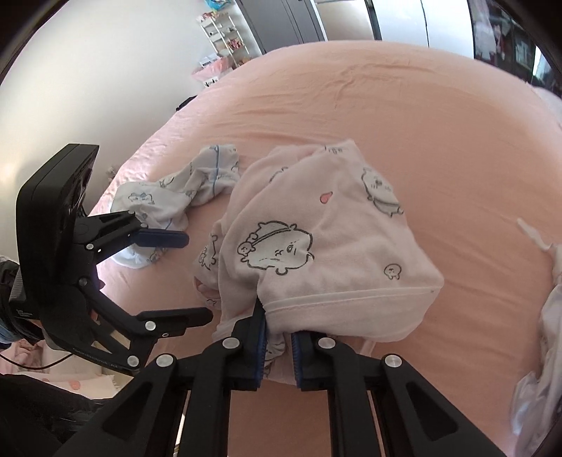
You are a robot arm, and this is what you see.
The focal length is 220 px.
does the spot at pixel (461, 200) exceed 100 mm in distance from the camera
yes
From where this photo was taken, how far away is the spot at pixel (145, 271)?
274 mm
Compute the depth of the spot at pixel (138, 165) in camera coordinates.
527 mm
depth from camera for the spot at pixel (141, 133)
1558 mm
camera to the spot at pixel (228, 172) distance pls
294 mm
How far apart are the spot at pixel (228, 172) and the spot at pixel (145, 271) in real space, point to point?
188 mm
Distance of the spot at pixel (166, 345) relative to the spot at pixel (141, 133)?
2146 mm
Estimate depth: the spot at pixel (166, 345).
203 mm
